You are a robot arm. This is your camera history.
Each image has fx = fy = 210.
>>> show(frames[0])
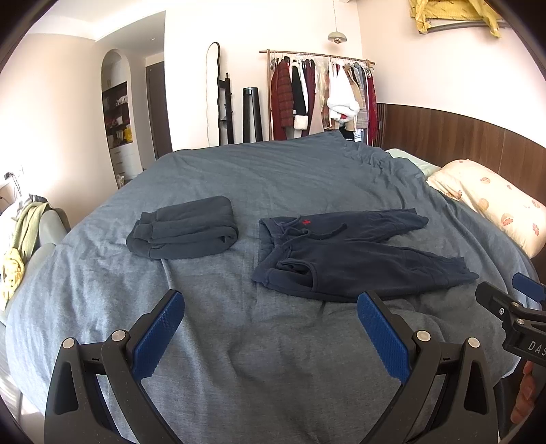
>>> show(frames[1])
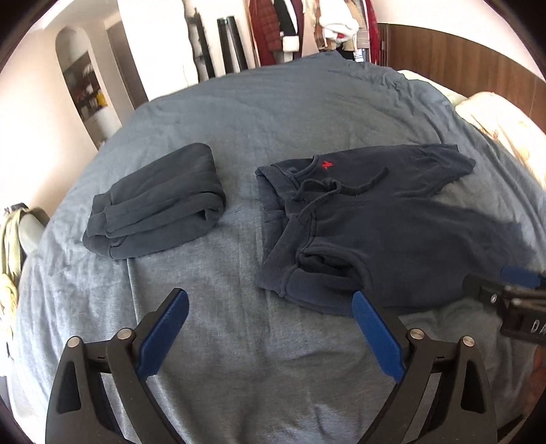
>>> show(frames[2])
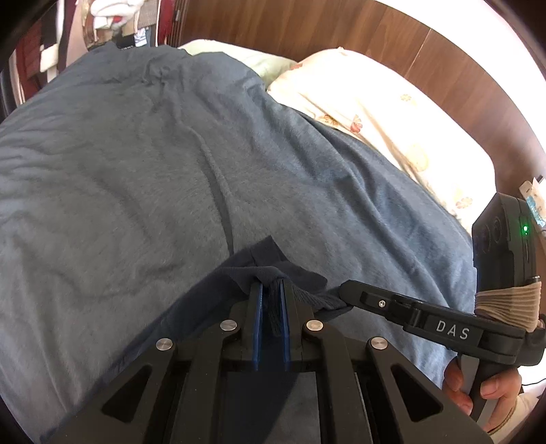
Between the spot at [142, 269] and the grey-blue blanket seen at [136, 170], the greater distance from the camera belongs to the grey-blue blanket seen at [136, 170].
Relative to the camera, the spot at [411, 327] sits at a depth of 0.077 m.
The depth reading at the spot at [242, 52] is 0.471 m.
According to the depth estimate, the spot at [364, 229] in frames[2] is 0.266 m from the camera.
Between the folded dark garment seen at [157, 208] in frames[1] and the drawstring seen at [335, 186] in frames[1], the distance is 0.241 m.
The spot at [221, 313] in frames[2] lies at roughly 0.153 m from the camera.
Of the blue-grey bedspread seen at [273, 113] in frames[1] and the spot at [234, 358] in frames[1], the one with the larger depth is the blue-grey bedspread seen at [273, 113] in frames[1].
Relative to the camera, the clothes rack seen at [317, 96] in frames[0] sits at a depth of 1.398 m.
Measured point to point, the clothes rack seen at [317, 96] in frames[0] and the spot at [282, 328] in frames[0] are 1.690 m apart.
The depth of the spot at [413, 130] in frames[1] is 0.407 m.
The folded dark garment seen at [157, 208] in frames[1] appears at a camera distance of 0.251 m.
